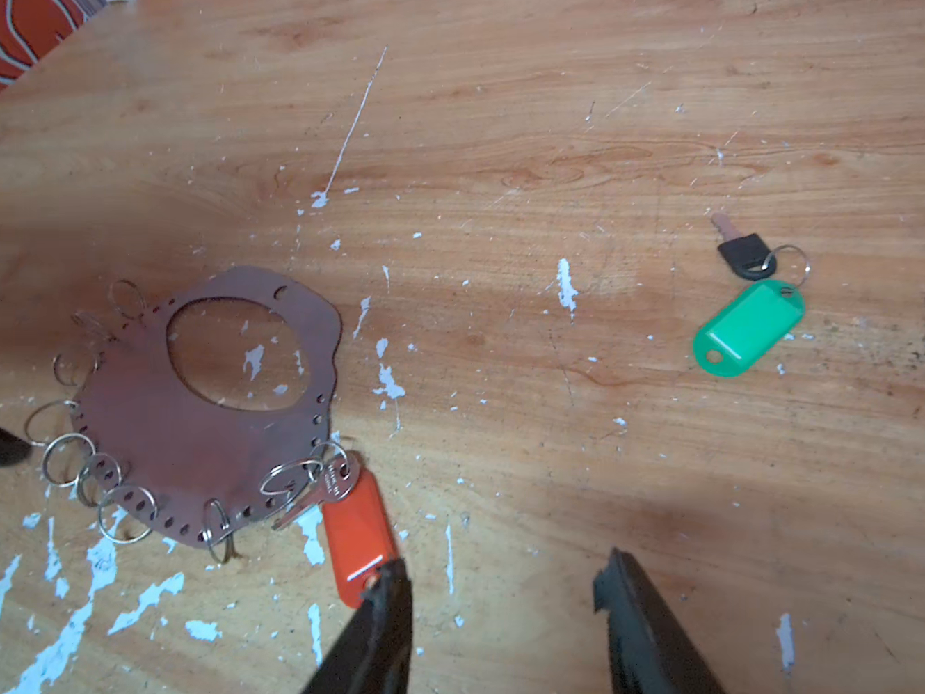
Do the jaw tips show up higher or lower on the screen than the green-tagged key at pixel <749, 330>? The jaw tips are lower in the image.
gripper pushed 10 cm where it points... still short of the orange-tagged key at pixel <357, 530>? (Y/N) N
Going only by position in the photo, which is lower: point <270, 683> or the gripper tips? Point <270, 683> is lower in the photo.
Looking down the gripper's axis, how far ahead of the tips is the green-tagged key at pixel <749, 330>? Looks like 9.8 cm.
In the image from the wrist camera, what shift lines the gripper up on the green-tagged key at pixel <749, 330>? The move is 9.1 cm right and 0.2 cm up.
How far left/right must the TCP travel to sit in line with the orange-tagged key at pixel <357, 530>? 5.9 cm left, roughly.
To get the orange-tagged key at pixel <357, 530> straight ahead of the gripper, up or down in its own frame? In the gripper's frame, the vertical direction toward the orange-tagged key at pixel <357, 530> is down.
